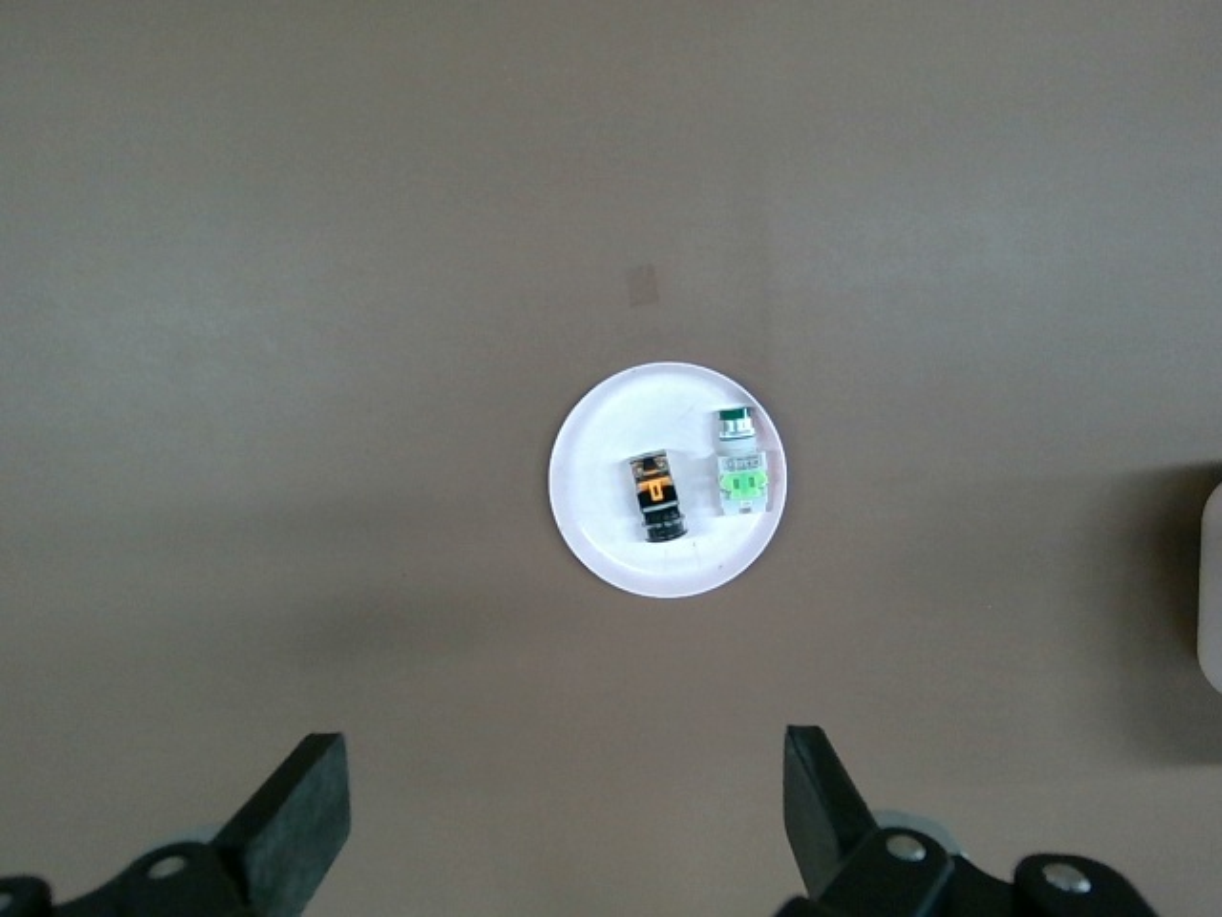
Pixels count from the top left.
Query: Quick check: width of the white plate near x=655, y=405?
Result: 18.4 cm
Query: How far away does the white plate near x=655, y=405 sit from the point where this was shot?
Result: 58.2 cm
